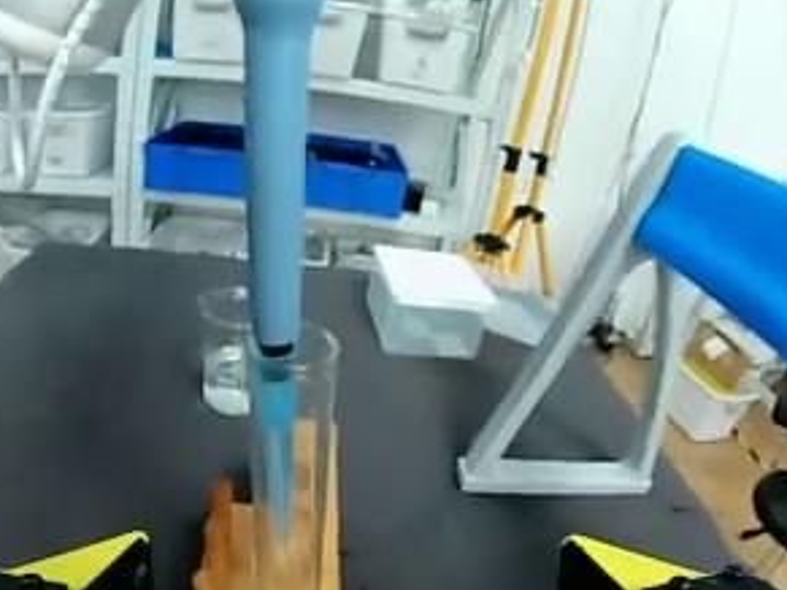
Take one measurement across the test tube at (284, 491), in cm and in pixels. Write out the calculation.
Actual span: about 1.9 cm
Endpoints: (252, 490), (325, 493)
Apparent span = sqrt((325 - 252)^2 + (493 - 490)^2) = 73 px
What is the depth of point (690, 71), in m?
2.138
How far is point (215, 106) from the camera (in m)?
2.121
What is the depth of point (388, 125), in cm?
220.8
